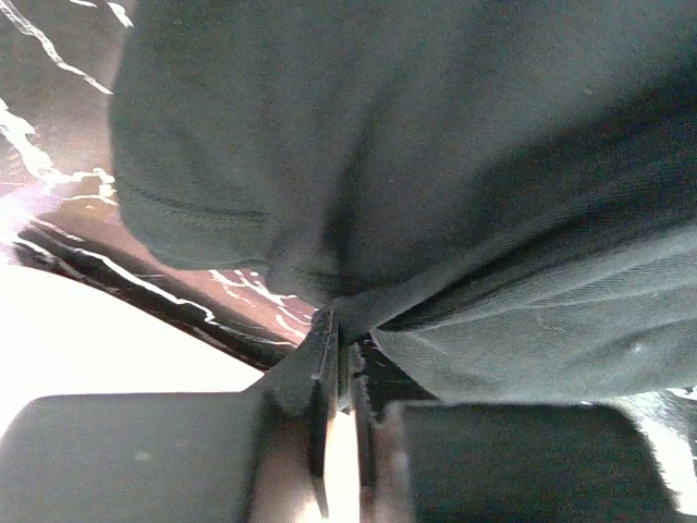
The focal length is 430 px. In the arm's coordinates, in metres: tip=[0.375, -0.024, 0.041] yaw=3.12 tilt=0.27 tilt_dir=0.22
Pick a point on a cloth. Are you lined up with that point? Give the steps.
Cloth: at (436, 163)
Going straight down, the gripper lands at: (358, 277)
Offset right in the picture ≈ 0.019 m
Offset up in the picture ≈ 0.052 m
Picture right, in the arm's axes = (cos(yaw), sin(yaw)) = (cos(3.12), sin(3.12)) = (-1.000, 0.022)
Picture up, in the arm's axes = (-sin(yaw), cos(yaw)) = (-0.022, -1.000)
Move = offset right × picture right + offset up × picture up = 0.019 × (-1.000, 0.022) + 0.052 × (-0.022, -1.000) = (-0.020, -0.052) m
Goal = tip + move = (0.375, -0.024) + (-0.020, -0.052) = (0.355, -0.076) m
Length of the move = √((-0.020)² + (-0.052)²) = 0.056 m
Lined up (within 0.02 m)? 0.056 ≥ 0.02, so no
